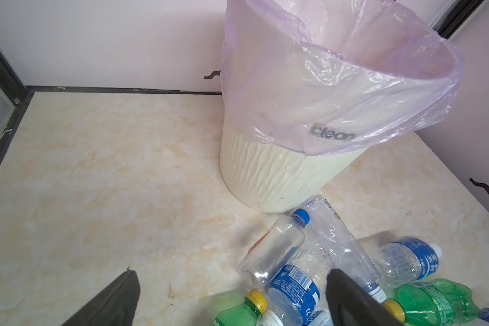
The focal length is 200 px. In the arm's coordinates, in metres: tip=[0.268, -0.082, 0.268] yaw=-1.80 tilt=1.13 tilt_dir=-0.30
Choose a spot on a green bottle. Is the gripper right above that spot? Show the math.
Green bottle: at (434, 304)
Spot straight below the gripper: (202, 318)
Offset right in the image ≈ 0.355 m
Offset up in the image ≈ 0.012 m
Image right, in the arm's axes = (cos(yaw), sin(yaw)) = (cos(-1.80), sin(-1.80)) = (-0.227, -0.974)
Image up, in the arm's axes = (-sin(yaw), cos(yaw)) = (0.974, -0.227)
Move = offset right × image right + offset up × image up = 0.355 × (-0.227, -0.974) + 0.012 × (0.974, -0.227) = (-0.069, -0.348) m
New position = tip + move = (0.268, -0.082) + (-0.069, -0.348) = (0.199, -0.430) m
Distance to move = √((-0.069)² + (-0.348)²) = 0.355 m
Lined up (within 0.02 m)? 0.355 ≥ 0.02, so no
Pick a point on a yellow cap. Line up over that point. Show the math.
Yellow cap: at (255, 297)
Spot straight below the gripper: (202, 318)
Offset right in the image ≈ 0.072 m
Offset up in the image ≈ 0.021 m
Image right, in the arm's axes = (cos(yaw), sin(yaw)) = (cos(-1.80), sin(-1.80)) = (-0.227, -0.974)
Image up, in the arm's axes = (-sin(yaw), cos(yaw)) = (0.974, -0.227)
Move = offset right × image right + offset up × image up = 0.072 × (-0.227, -0.974) + 0.021 × (0.974, -0.227) = (0.004, -0.075) m
New position = tip + move = (0.268, -0.082) + (0.004, -0.075) = (0.272, -0.157) m
Distance to move = √(0.004² + (-0.075)²) = 0.075 m
Lined up to begin with (within 0.02 m)? 0.075 ≥ 0.02, so no
